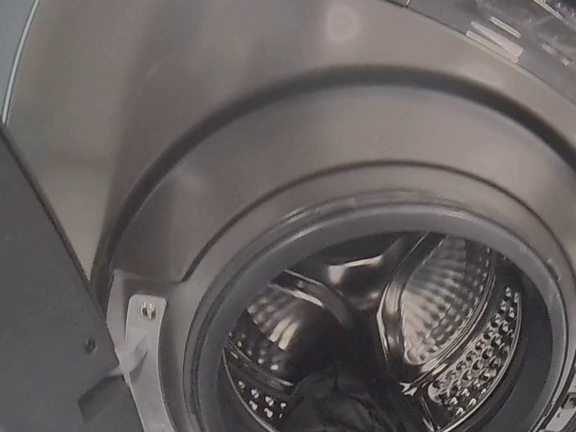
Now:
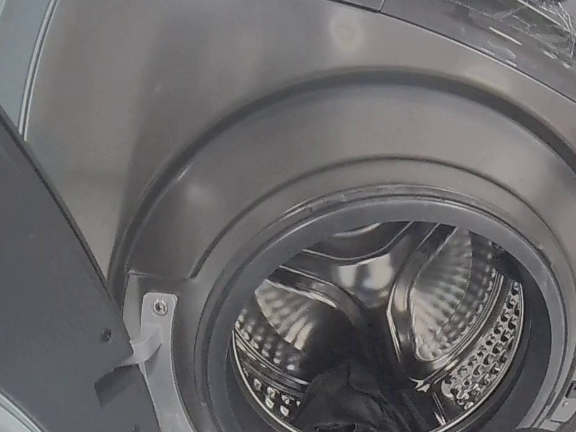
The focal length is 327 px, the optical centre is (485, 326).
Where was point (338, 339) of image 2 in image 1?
[325, 340]
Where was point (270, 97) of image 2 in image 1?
[280, 89]
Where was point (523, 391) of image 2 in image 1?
[518, 400]
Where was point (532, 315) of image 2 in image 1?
[530, 325]
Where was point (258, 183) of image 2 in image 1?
[260, 181]
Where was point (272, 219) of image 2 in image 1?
[274, 222]
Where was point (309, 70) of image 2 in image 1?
[324, 63]
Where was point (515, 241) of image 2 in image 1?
[525, 254]
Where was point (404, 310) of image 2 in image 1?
[394, 313]
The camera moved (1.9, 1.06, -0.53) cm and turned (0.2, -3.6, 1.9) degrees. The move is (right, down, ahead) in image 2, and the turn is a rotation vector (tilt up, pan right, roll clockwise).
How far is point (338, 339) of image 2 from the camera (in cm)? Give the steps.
In image 1: (325, 340)
Lens distortion: too large to triangulate
Depth ≈ 50.8 cm
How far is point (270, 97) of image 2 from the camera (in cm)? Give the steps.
In image 1: (280, 89)
Lens distortion: too large to triangulate
Depth ≈ 13.4 cm
